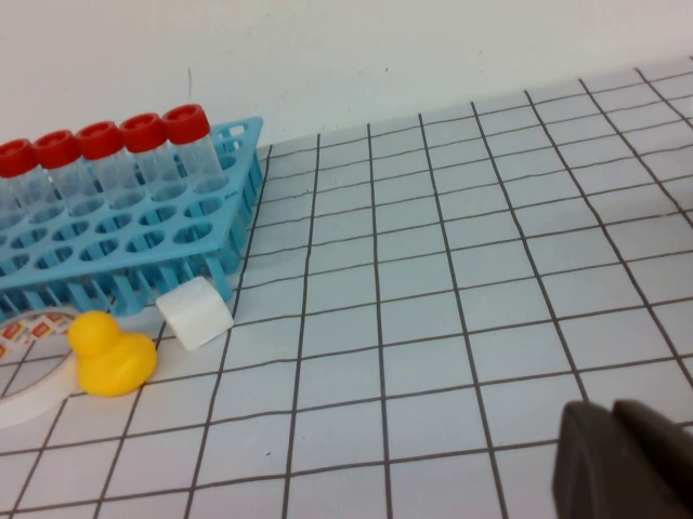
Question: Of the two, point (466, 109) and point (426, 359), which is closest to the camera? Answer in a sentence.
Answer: I'd say point (426, 359).

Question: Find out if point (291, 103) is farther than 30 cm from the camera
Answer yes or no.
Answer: yes

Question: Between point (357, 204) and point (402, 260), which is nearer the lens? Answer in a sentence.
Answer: Point (402, 260) is nearer the lens.

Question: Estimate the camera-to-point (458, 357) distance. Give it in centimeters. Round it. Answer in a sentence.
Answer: I'd estimate 30 cm.

